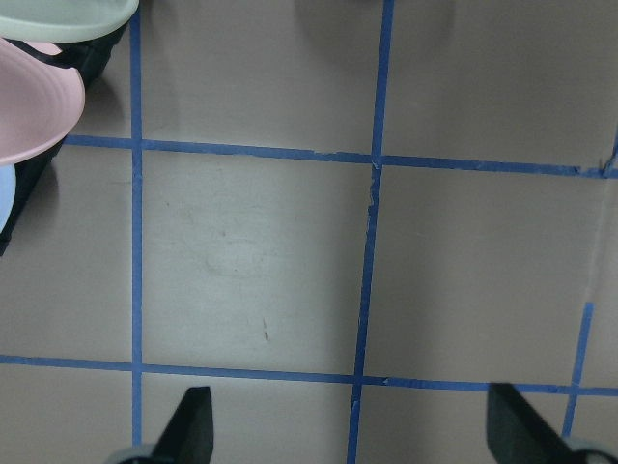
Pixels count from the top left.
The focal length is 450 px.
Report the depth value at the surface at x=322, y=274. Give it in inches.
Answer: The distance from the camera to the surface at x=322, y=274 is 18.6 inches.
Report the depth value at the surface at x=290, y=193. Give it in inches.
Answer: The distance from the camera to the surface at x=290, y=193 is 18.0 inches.
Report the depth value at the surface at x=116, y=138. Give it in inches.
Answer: The distance from the camera to the surface at x=116, y=138 is 17.6 inches.
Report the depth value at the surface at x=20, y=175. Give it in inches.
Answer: The distance from the camera to the surface at x=20, y=175 is 17.1 inches.
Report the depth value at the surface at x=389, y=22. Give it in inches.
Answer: The distance from the camera to the surface at x=389, y=22 is 16.9 inches.
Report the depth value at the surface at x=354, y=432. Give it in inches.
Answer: The distance from the camera to the surface at x=354, y=432 is 19.9 inches.
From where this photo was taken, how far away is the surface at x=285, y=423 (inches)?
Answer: In camera coordinates, the surface at x=285, y=423 has a depth of 19.8 inches.
